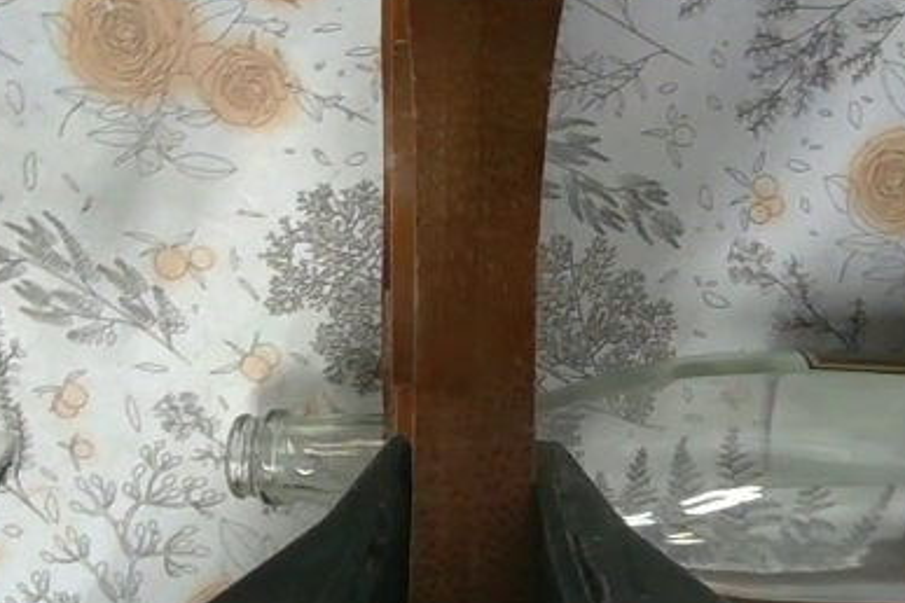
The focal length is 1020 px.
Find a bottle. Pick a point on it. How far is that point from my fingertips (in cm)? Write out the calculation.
Where the fingertips would meet: at (476, 456), depth ~ 14.9 cm
Bottle: at (833, 477), depth ~ 34.4 cm
Ahead = object depth - fingertip depth = 34.4 - 14.9 = 19.5 cm
Right of the fingertips ~ 12.1 cm
Down from the fingertips ~ 3.1 cm
Straight-line distance = sqrt(ahead**2 + right**2 + down**2) = sqrt(19.5**2 + 12.1**2 + 3.1**2) = 23.2 cm
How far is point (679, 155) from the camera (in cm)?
36.9
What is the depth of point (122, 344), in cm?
36.1
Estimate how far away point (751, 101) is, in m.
0.368
